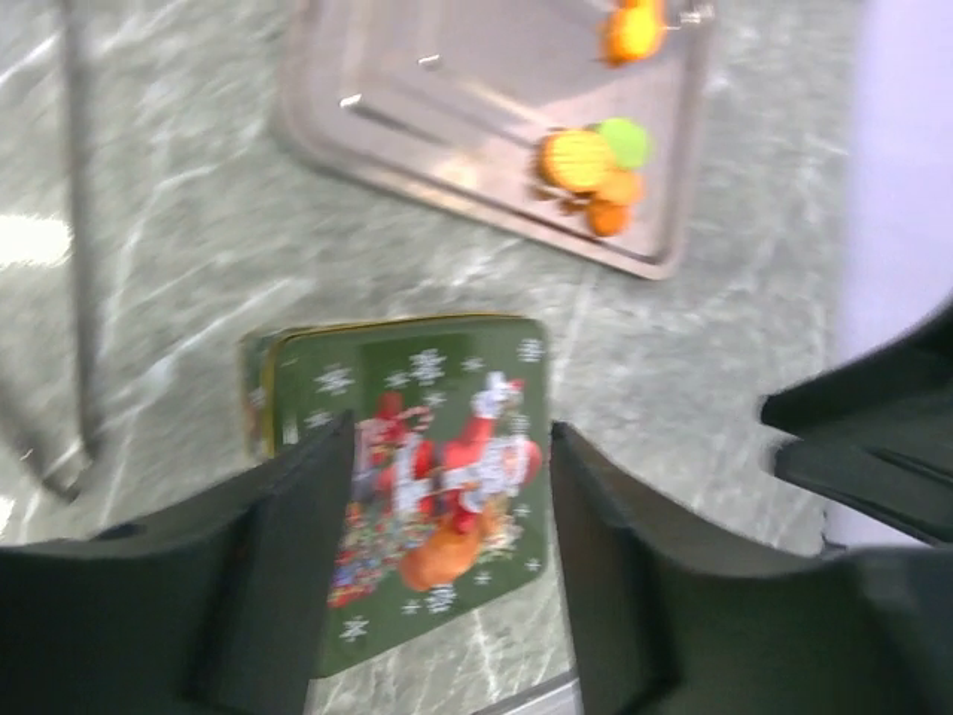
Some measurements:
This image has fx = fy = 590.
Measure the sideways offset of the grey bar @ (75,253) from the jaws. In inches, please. 7.2in to the left
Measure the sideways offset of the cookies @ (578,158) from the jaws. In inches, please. 3.0in to the right
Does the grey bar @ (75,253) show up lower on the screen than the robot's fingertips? no
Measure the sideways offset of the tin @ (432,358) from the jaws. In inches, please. 0.7in to the left
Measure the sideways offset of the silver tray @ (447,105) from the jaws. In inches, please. 0.6in to the left
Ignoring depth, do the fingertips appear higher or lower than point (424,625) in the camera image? higher
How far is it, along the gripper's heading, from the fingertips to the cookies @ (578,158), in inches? about 11.5in
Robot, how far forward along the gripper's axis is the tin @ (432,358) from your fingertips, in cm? about 11.4cm
